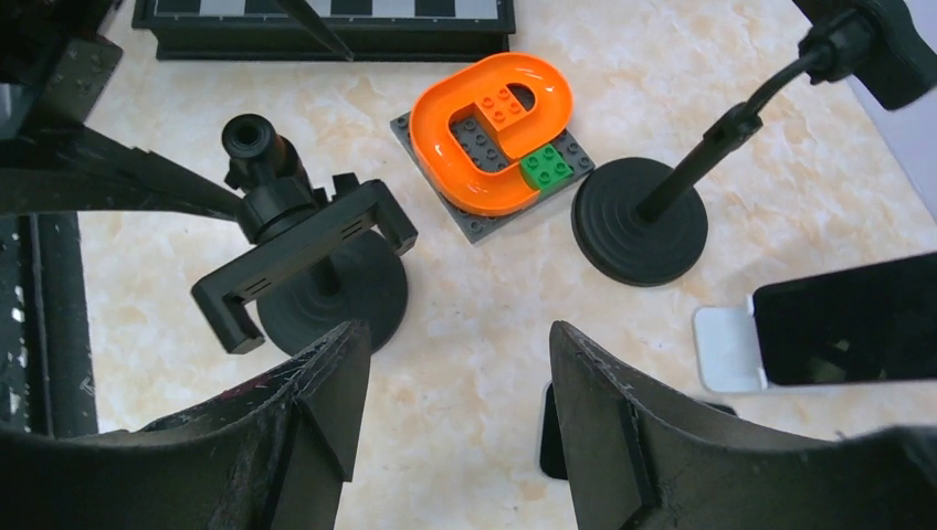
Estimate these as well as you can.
need width of the green brick
(in cm) 3.4 cm
The orange toy track width in cm? 10.6 cm
